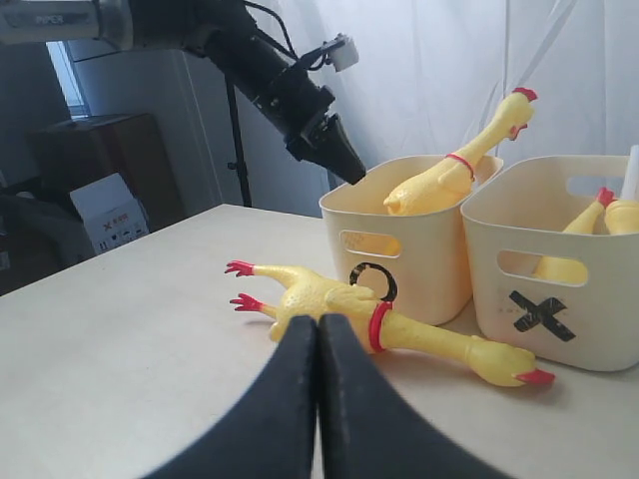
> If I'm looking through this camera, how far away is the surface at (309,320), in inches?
4.4
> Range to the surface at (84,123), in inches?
86.6
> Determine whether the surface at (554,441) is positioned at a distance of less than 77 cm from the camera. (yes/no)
Yes.
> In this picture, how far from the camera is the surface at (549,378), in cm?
43.1
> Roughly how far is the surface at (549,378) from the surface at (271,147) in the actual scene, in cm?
119.0
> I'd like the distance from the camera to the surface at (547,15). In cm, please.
70.6
